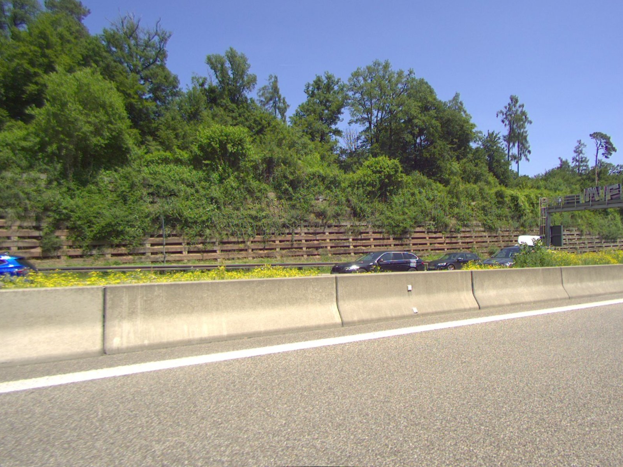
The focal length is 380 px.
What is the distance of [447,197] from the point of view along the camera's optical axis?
42.2 meters

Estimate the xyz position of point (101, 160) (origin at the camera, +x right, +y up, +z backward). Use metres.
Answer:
(-14.50, 4.82, -27.02)

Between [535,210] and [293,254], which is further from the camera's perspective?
[535,210]

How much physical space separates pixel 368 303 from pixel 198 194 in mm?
24357

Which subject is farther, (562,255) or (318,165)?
(318,165)

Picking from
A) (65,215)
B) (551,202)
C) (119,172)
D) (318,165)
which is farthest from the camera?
(551,202)

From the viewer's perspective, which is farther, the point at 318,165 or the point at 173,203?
the point at 318,165

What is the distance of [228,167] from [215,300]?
1033 inches

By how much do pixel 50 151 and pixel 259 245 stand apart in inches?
591

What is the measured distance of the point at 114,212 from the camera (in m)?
25.4

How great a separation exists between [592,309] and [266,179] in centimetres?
2726

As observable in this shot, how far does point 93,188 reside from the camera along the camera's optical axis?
1016 inches

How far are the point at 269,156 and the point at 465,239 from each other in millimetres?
24062

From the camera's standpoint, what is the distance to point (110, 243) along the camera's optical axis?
25798 millimetres

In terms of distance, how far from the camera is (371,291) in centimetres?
698

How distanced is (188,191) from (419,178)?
24.1 m

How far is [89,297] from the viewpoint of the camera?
4.94m

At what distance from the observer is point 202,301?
551 centimetres

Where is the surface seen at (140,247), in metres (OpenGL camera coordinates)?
(-11.52, -0.93, -26.30)

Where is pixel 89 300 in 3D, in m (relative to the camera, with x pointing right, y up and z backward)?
(-2.79, -0.81, -4.92)

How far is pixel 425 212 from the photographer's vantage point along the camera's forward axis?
132ft

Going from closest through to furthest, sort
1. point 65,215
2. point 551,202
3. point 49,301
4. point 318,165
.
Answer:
1. point 49,301
2. point 65,215
3. point 318,165
4. point 551,202

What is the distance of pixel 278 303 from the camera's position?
20.1ft
